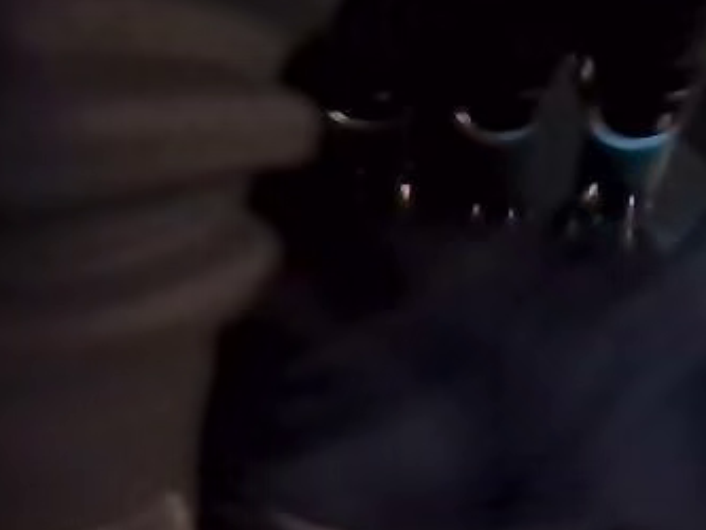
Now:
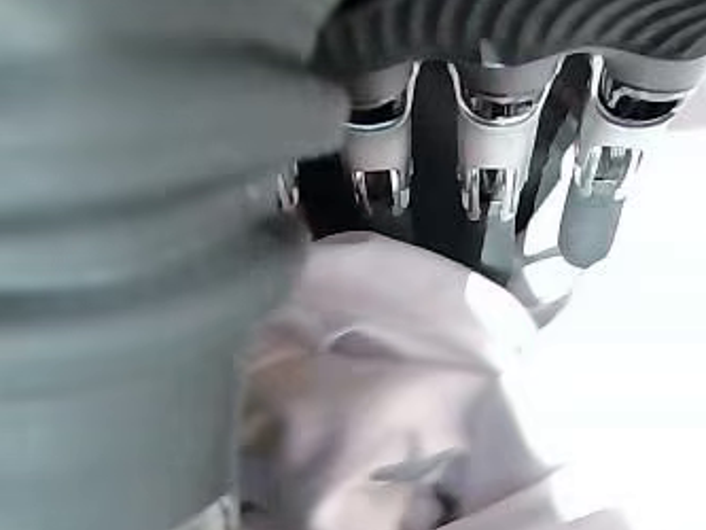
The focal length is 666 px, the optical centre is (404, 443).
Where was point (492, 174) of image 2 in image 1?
moved
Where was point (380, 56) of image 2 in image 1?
on the gripper
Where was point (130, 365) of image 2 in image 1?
on the gripper
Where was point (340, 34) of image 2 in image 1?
on the gripper
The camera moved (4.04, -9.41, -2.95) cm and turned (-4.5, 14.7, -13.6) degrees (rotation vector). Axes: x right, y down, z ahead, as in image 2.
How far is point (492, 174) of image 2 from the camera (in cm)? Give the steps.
Same point in image 1: it moved, so can't triangulate
Depth by eye ≈ 13.9 cm
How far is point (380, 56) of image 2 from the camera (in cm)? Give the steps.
Same point in image 1: it moves with the camera, so can't triangulate
Depth by eye ≈ 7.4 cm
